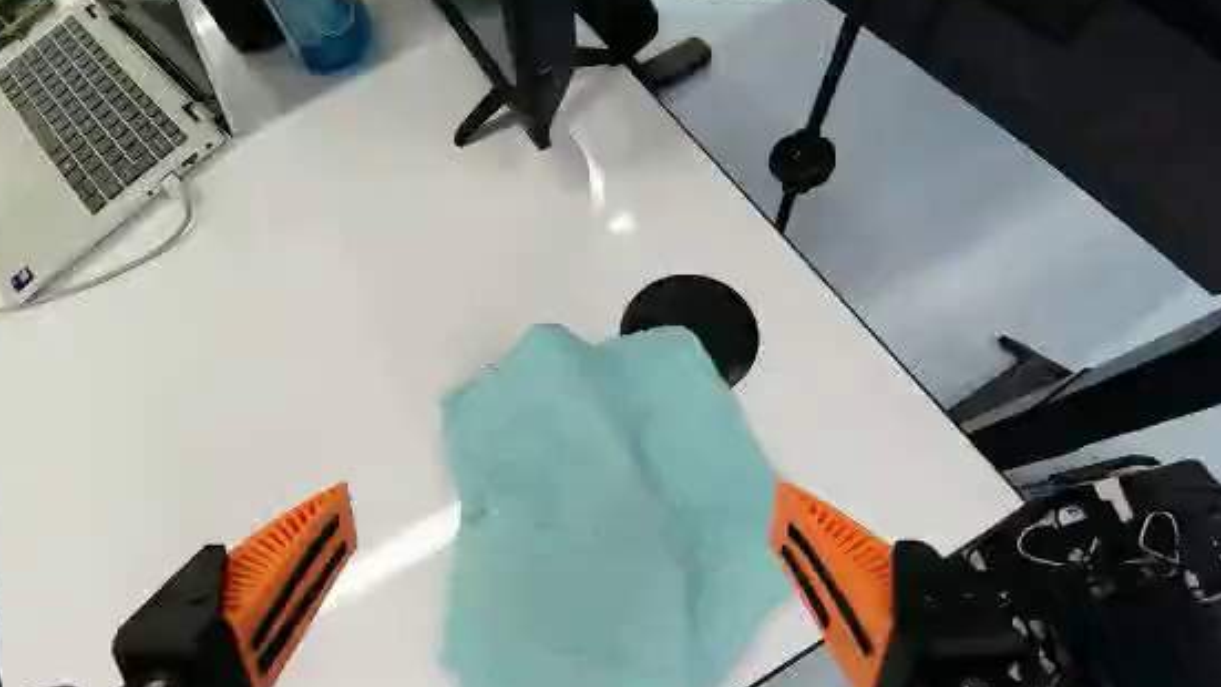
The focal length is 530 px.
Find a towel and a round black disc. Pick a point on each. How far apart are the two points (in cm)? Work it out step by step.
Towel: pixel (601, 526), depth: about 27.2 cm
Round black disc: pixel (694, 324), depth: about 34.6 cm
Gap across the image: about 13.0 cm
Depth gap = 34.6 - 27.2 = 7.4 cm
Total distance = sqrt(gap across the image^2 + depth gap^2) = sqrt(13.0^2 + 7.4^2) = 15.0 cm
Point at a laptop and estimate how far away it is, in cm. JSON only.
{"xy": [83, 114], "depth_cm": 49.6}
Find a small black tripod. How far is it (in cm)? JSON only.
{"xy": [539, 83], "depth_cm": 32.9}
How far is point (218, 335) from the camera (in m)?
0.395
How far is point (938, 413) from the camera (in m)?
0.312
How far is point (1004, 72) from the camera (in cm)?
31.1
